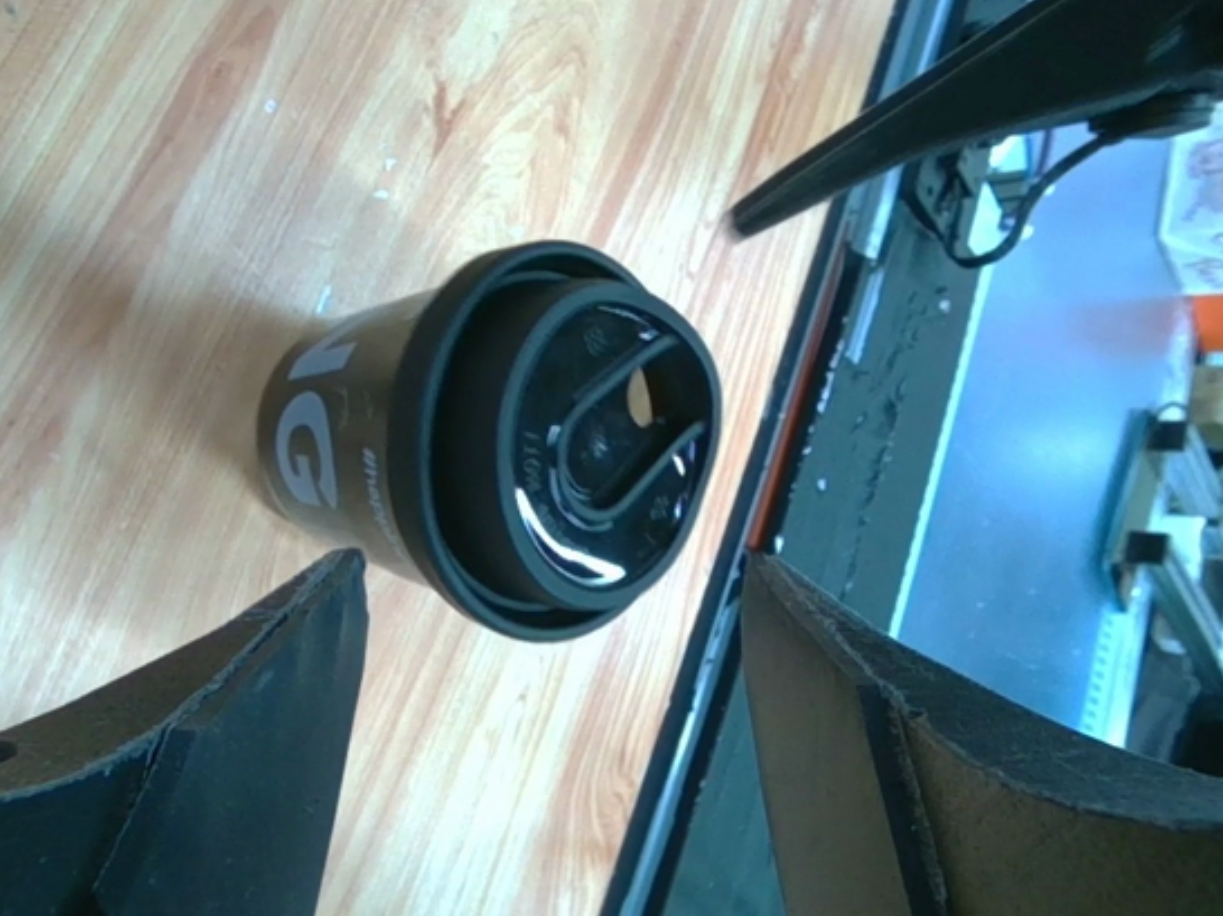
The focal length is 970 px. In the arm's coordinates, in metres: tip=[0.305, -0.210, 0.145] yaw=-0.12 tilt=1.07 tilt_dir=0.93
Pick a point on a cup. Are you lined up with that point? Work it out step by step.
Cup: at (487, 419)
Going straight down, the gripper lands at: (191, 520)
Gap right in the picture ≈ 0.013 m
Gap up in the picture ≈ 0.025 m
Picture right, in the arm's axes = (cos(yaw), sin(yaw)) = (cos(-0.12), sin(-0.12)) = (0.993, -0.120)
Picture up, in the arm's axes = (-sin(yaw), cos(yaw)) = (0.120, 0.993)
Move = gap right × picture right + gap up × picture up = 0.013 × (0.993, -0.120) + 0.025 × (0.120, 0.993) = (0.016, 0.023) m
Target = tip + move = (0.305, -0.210) + (0.016, 0.023) = (0.321, -0.187) m
Length of the move = √(0.016² + 0.023²) = 0.028 m
Lined up (within 0.02 m)? 0.028 ≥ 0.02, so no
